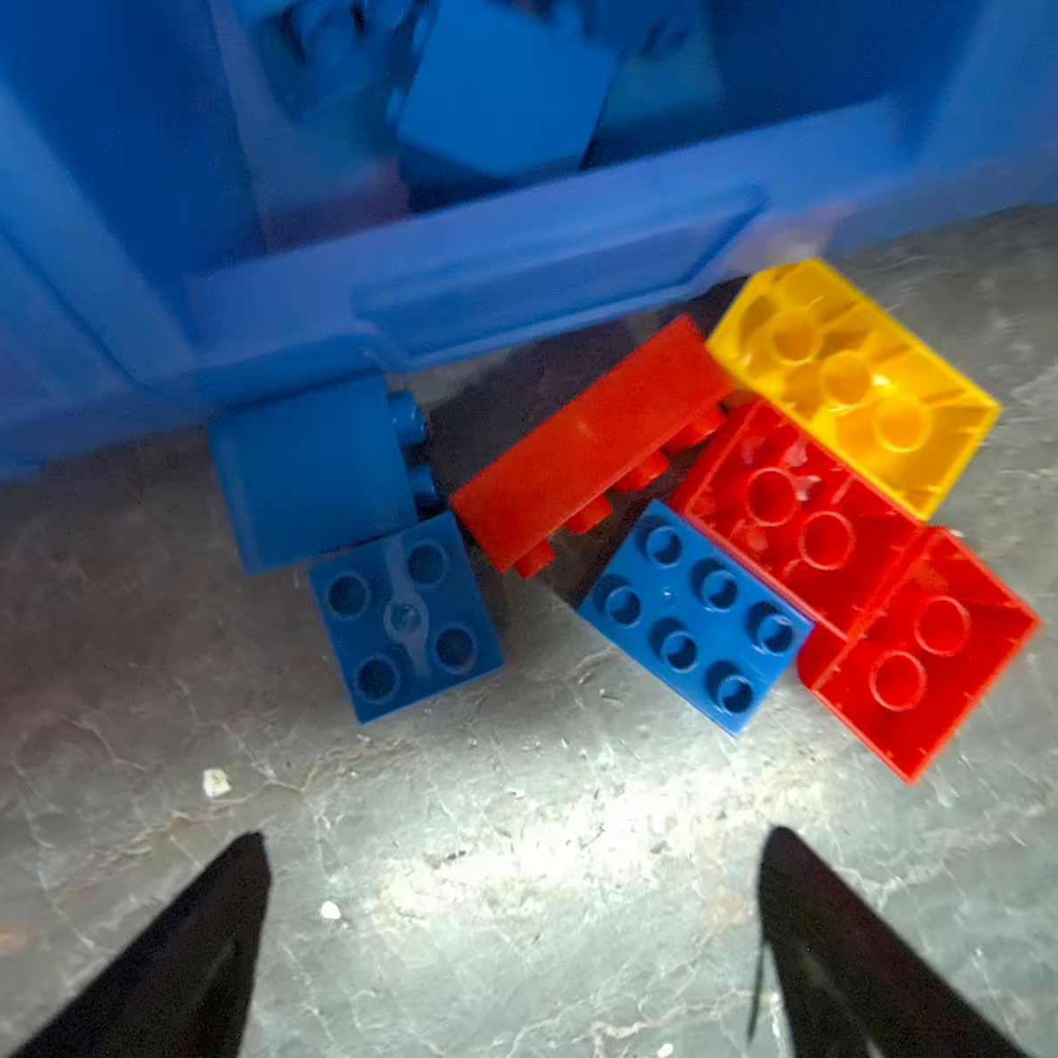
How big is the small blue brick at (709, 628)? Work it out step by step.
True size ≈ 4.8 cm
Edges: (615, 554), (776, 681)
Size in the image = √((776 - 615)² + (681 - 554)²) = 205 px
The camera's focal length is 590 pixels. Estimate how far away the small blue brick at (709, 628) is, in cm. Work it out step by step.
Depth = focal length × true size / size in the image = 590 × 4.8 / 205 = 13.8 cm
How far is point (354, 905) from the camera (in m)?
0.157
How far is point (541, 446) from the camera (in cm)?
12.8
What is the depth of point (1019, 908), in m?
0.161
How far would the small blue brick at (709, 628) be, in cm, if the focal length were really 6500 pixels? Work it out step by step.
Depth = focal length × true size / size in the image = 6500 × 4.8 / 205 = 152.2 cm
